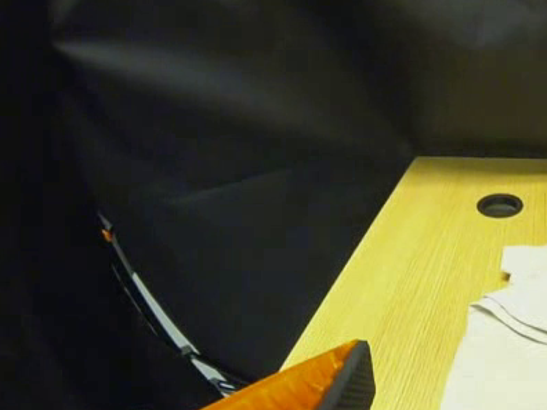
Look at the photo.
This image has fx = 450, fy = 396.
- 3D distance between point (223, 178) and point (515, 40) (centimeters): 44.1
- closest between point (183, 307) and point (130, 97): point (130, 97)
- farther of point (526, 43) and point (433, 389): point (526, 43)
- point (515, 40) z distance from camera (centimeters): 37.8
